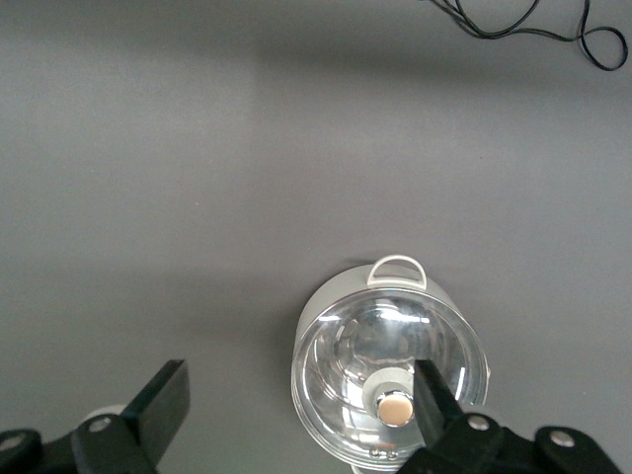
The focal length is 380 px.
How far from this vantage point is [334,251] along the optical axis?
57.6 centimetres

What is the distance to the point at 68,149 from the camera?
56.2 cm

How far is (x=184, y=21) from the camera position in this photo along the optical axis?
0.533m

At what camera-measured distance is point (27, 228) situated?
581 mm

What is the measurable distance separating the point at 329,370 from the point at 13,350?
513 millimetres

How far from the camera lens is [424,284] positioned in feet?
1.512

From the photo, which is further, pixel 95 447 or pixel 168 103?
pixel 168 103

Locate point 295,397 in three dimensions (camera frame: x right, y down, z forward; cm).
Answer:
(-2.8, 19.6, 47.0)

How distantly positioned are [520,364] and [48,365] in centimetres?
75.6

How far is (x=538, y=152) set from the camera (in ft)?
1.796

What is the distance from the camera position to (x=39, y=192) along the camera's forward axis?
22.55 inches

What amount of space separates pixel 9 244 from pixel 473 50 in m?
0.748

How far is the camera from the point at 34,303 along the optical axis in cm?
59.9

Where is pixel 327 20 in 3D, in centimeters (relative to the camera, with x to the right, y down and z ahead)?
(1.2, -30.4, 52.9)

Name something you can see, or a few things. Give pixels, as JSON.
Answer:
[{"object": "glass lid", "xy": [390, 369]}, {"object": "black cable", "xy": [546, 34]}]

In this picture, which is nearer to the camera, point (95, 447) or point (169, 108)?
point (95, 447)

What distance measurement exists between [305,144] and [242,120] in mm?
97
